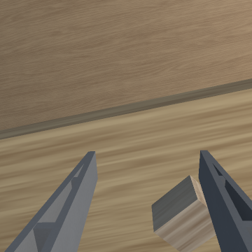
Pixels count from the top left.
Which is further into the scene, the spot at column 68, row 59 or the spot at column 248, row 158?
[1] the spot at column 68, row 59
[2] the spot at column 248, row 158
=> [1]
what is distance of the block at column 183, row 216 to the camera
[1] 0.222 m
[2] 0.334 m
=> [1]
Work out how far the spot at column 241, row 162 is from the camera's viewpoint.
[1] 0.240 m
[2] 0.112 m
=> [1]
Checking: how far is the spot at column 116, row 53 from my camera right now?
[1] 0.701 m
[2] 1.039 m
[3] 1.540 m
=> [2]
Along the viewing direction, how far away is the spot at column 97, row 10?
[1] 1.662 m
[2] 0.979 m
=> [2]
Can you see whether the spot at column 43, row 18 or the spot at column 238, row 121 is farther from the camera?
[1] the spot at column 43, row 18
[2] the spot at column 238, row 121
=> [1]
